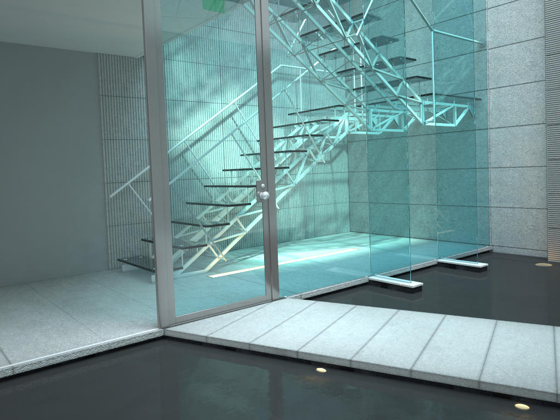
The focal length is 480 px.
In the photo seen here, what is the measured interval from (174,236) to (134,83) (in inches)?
95.2

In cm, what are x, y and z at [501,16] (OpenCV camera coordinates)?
(220, -176, 482)

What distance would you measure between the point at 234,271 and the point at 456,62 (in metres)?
2.69

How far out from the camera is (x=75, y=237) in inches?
171

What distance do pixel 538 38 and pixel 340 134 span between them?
2425mm

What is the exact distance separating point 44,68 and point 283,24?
7.32 ft

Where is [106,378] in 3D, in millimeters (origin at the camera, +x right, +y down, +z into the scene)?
(-798, 852, 2227)

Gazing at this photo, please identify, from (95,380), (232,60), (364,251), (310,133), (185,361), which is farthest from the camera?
(364,251)

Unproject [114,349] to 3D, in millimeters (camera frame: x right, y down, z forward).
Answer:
(-881, 830, 2580)

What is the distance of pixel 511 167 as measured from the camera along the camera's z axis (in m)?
4.84

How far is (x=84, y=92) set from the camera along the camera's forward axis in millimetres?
4375

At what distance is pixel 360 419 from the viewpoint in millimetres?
1784

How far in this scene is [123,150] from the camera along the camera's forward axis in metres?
4.59

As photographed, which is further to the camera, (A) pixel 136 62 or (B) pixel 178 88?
(A) pixel 136 62

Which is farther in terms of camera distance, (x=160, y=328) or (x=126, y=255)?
(x=126, y=255)

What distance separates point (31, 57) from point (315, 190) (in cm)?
268

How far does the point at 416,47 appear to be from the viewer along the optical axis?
4.20m

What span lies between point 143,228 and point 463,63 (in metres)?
3.30

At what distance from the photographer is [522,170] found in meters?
4.75

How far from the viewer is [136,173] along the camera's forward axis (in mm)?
4682

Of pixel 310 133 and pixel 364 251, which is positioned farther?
pixel 364 251

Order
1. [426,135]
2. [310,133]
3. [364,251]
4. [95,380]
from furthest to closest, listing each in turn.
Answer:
[426,135] → [364,251] → [310,133] → [95,380]

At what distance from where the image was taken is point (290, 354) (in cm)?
234
